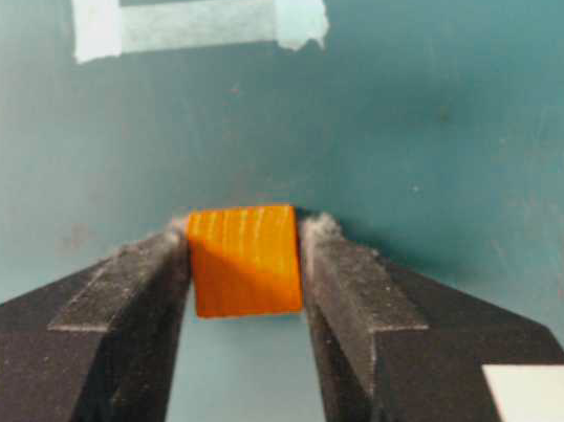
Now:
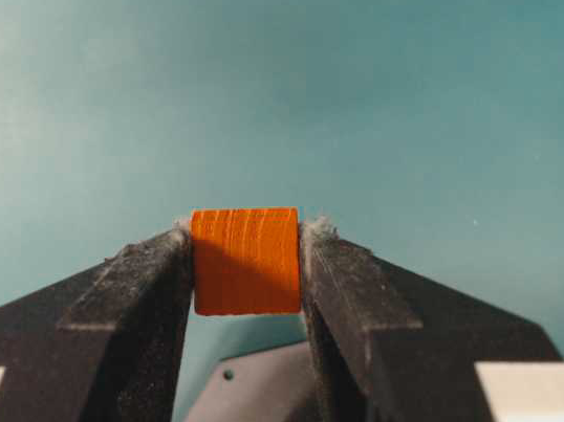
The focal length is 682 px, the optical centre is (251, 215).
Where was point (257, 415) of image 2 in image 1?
out of view
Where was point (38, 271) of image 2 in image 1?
out of view
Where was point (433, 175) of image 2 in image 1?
out of view
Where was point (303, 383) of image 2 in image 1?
out of view
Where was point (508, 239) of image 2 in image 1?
out of view
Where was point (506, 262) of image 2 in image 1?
out of view
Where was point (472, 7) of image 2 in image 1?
out of view
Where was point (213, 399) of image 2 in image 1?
out of view
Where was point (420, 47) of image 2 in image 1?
out of view
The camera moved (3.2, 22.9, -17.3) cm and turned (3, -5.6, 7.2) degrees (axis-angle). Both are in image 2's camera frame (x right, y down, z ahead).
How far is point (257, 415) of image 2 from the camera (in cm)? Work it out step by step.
Same point in image 1: out of view, so can't triangulate
Depth by eye ≈ 32.4 cm
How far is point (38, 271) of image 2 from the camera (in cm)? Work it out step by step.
Same point in image 1: out of view, so can't triangulate
Depth by eye ≈ 34.0 cm
